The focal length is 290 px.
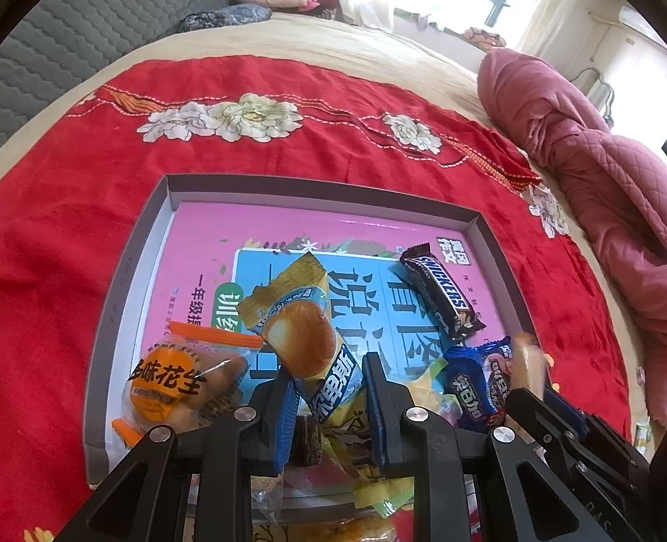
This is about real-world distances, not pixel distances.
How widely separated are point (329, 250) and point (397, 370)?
0.104 m

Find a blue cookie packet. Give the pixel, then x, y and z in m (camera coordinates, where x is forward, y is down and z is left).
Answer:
(479,385), at (0.156, 0.073, -0.094)

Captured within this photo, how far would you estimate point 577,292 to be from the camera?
29.4 centimetres

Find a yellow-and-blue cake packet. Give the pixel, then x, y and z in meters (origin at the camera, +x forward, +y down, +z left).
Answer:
(301,334), at (0.095, 0.021, 0.011)

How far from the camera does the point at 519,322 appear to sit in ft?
0.672

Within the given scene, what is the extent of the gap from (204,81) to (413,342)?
465 mm

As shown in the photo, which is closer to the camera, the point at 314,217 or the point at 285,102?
the point at 314,217

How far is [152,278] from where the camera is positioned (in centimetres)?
17.1

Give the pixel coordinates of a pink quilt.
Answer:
[619, 191]

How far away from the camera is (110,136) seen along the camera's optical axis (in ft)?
0.787

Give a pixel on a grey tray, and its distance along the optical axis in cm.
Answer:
[127, 265], 14.9 cm

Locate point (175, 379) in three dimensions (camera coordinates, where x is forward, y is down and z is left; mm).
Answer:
(105, 47, 70)

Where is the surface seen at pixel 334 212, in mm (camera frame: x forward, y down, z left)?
(248, -51, -1)

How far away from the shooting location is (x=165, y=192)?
197 millimetres

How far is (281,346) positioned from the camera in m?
0.095

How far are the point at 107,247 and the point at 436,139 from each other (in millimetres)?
433

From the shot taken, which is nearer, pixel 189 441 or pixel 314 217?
pixel 189 441

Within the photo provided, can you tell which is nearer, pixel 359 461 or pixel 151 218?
pixel 359 461

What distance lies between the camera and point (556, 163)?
1.690 feet

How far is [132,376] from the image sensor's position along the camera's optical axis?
111mm

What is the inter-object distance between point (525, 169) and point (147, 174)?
1.735ft

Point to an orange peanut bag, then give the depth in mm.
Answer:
(173, 380), 105 mm
